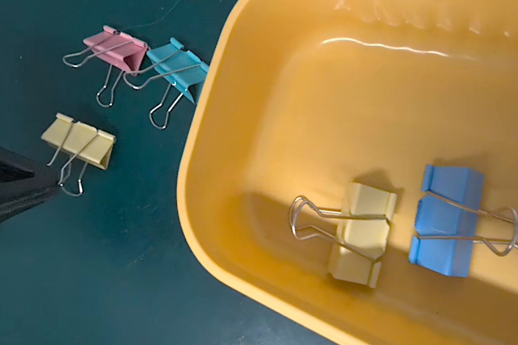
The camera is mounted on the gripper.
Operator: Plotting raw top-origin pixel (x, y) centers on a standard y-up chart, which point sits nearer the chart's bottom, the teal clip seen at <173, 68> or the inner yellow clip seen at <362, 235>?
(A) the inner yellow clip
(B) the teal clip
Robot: B
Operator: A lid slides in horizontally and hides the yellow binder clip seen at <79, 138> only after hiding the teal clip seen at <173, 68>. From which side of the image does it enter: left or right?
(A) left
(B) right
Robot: B
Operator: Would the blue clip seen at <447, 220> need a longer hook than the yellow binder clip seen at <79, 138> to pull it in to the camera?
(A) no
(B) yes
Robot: A
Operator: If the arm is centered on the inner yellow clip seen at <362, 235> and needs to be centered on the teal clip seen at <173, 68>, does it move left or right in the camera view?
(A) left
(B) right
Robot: A
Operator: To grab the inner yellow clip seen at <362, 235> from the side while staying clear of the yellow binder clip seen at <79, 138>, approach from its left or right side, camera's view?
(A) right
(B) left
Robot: A
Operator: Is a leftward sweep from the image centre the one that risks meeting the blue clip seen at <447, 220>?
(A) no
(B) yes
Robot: A
